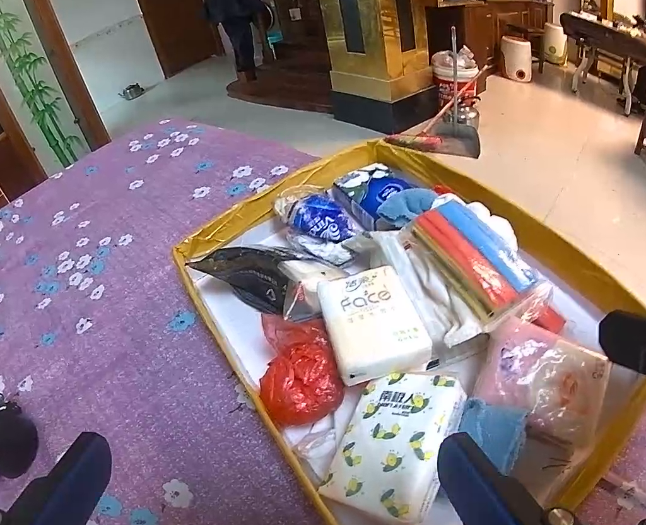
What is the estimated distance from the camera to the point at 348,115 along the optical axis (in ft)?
7.532

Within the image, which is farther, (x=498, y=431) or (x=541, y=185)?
(x=541, y=185)

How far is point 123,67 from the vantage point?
149.38 inches

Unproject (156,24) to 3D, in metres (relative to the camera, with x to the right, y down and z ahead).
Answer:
(-1.886, -3.026, 3.798)

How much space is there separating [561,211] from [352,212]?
164.2 cm

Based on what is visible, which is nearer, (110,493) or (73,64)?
(110,493)

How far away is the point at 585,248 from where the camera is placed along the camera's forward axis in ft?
4.514

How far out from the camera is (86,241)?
1.390 ft

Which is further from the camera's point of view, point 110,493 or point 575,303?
point 575,303

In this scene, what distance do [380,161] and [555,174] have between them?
1879mm

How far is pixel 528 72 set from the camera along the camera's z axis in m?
2.865

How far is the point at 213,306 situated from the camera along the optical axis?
30.4 centimetres

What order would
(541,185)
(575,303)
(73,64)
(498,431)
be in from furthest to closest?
1. (541,185)
2. (73,64)
3. (575,303)
4. (498,431)

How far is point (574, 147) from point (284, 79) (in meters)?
2.167

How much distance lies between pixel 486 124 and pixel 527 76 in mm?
1379

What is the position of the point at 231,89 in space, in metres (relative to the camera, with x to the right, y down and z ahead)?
(-0.761, -1.566, 3.148)

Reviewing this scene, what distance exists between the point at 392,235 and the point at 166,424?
0.663 ft

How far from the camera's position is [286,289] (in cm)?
26.4

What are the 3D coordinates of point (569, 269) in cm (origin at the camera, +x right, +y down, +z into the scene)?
(18.4, -0.2, 24.7)

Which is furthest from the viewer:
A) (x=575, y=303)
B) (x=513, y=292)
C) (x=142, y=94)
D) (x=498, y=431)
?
(x=142, y=94)

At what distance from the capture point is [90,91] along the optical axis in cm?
362.0

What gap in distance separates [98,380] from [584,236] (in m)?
1.785

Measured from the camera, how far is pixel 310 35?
296.5cm
